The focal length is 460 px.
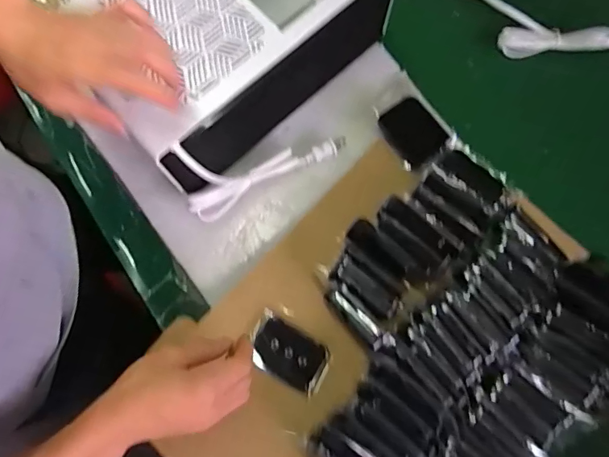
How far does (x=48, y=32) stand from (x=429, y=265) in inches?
16.61

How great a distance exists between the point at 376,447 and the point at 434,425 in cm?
6.4

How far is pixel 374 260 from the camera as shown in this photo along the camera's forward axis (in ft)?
1.665

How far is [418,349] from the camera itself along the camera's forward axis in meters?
0.482

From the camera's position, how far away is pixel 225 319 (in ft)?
1.774

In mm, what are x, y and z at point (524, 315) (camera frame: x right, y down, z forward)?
(235, 94, 493)

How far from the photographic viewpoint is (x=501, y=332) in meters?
0.489

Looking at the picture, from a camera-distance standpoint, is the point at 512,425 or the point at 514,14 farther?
the point at 514,14

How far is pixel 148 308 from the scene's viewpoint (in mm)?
554

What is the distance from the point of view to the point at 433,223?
51.3 centimetres

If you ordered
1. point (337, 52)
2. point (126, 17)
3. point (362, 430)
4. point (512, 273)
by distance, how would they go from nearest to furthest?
1. point (126, 17)
2. point (362, 430)
3. point (512, 273)
4. point (337, 52)

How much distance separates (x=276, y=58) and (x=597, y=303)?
1.395 feet

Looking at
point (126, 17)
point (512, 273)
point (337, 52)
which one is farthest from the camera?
point (337, 52)

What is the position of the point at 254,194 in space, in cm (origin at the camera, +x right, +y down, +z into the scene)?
(-6.4, -4.4, 59.6)

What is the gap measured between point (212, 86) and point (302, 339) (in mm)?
294

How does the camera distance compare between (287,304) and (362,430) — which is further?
(287,304)

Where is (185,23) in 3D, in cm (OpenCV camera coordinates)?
(-12.4, -21.4, 47.9)

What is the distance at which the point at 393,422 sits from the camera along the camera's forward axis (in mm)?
458

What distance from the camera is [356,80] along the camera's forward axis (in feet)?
2.021

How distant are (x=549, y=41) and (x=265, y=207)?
45.8 cm

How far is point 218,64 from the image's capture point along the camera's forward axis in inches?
18.50

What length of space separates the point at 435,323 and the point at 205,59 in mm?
367

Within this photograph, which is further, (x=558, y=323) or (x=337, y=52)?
(x=337, y=52)
